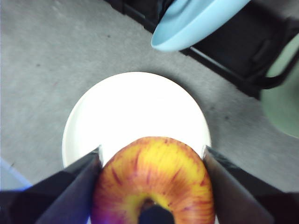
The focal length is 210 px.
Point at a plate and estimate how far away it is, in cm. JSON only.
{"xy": [136, 112], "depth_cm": 31.3}
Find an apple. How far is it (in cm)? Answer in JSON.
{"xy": [154, 179], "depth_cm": 9.3}
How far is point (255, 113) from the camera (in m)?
0.301
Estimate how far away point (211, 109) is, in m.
0.308
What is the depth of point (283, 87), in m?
0.273
